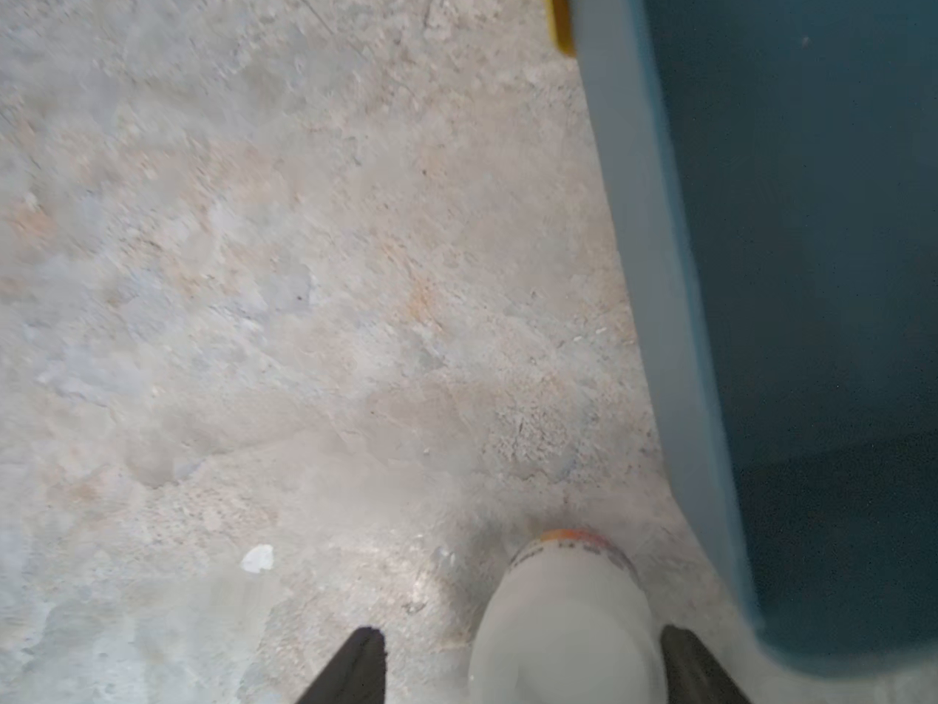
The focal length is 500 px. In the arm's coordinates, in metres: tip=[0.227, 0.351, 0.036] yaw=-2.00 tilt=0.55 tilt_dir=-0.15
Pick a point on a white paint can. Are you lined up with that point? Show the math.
White paint can: pixel (570, 671)
Spot straight below the gripper: (527, 641)
Offset right in the image ≈ 0.009 m
Offset up in the image ≈ 0.002 m
Image right, in the arm's axes = (cos(yaw), sin(yaw)) = (cos(-2.00), sin(-2.00)) = (-0.416, -0.909)
Image up, in the arm's axes = (-sin(yaw), cos(yaw)) = (0.909, -0.416)
Move = offset right * image right + offset up * image up = 0.009 * (-0.416, -0.909) + 0.002 * (0.909, -0.416) = (-0.002, -0.009) m
New position = tip + move = (0.227, 0.351) + (-0.002, -0.009) = (0.225, 0.342) m
Distance to move = sqrt((-0.002)^2 + (-0.009)^2) = 0.009 m
Lined up (within 0.02 m)? 0.009 < 0.02, so yes
